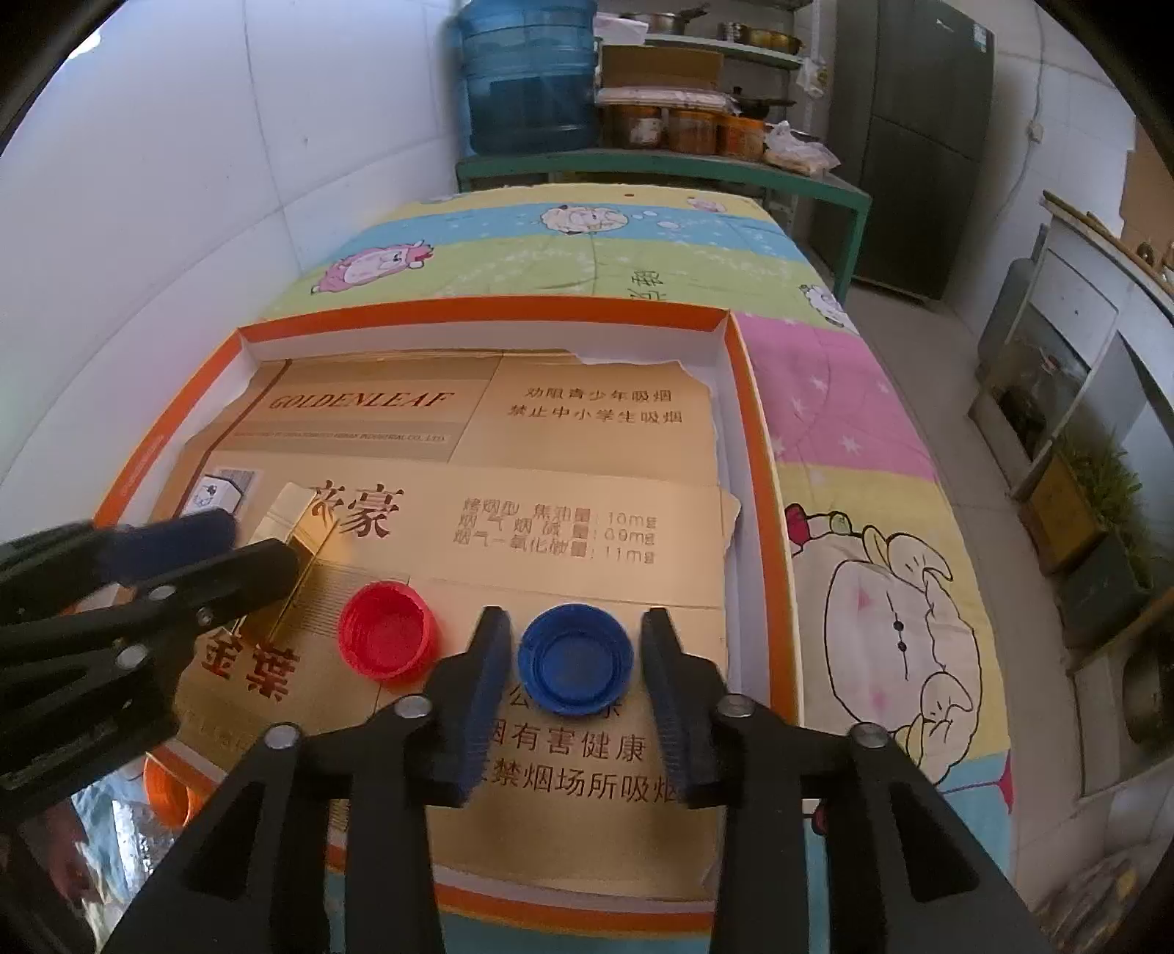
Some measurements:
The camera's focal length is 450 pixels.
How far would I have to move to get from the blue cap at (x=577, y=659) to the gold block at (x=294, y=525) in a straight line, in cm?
~10.4 centimeters
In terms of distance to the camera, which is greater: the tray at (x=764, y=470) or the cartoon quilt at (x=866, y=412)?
the cartoon quilt
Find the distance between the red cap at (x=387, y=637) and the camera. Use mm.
~125 millimeters
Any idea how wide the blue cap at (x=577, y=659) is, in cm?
~3.0 centimeters
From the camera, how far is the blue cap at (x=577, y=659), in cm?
~11.7 centimeters
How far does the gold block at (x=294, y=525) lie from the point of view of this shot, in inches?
~5.3 inches
